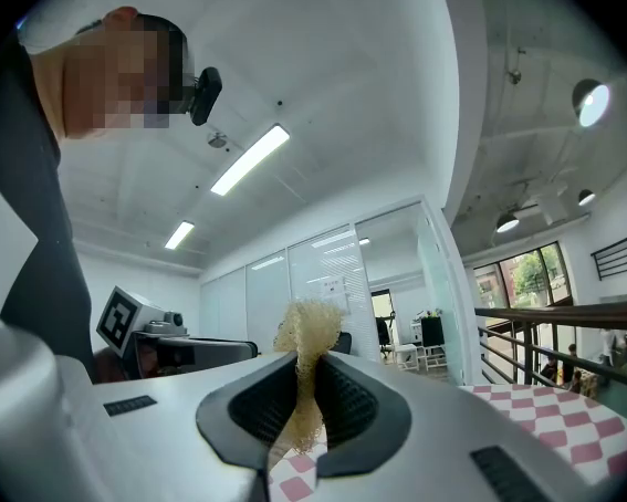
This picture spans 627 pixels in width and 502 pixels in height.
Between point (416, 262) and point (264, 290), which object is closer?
point (264, 290)

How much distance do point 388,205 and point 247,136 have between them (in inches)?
84.47

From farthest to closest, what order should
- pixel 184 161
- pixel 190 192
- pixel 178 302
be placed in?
1. pixel 178 302
2. pixel 190 192
3. pixel 184 161

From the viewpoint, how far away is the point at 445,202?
154.5 cm

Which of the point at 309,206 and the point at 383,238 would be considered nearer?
the point at 309,206

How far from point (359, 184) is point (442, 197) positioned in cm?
111.0

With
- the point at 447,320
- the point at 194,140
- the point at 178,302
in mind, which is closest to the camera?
the point at 447,320

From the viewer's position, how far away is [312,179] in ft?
9.100

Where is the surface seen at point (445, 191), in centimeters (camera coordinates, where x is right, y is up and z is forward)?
(137.3, 64.7, 145.2)

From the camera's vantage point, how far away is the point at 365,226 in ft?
7.342

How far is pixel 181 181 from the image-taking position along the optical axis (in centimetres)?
241.2

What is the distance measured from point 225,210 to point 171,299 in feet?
8.154

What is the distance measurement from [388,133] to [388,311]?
4.260m

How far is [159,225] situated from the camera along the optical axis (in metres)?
3.099

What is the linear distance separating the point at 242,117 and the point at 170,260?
357.3 cm

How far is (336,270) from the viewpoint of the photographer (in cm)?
208.5

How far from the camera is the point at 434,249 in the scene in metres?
1.807

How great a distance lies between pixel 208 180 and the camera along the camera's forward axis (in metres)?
2.559

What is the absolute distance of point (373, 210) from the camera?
2.066 m

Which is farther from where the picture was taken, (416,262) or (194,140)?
(416,262)

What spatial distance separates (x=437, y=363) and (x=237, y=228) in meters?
4.769

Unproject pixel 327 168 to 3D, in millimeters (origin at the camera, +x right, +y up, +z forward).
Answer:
(243, 1395, 2680)

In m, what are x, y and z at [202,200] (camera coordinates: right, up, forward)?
(-2.117, 1.007, 2.817)
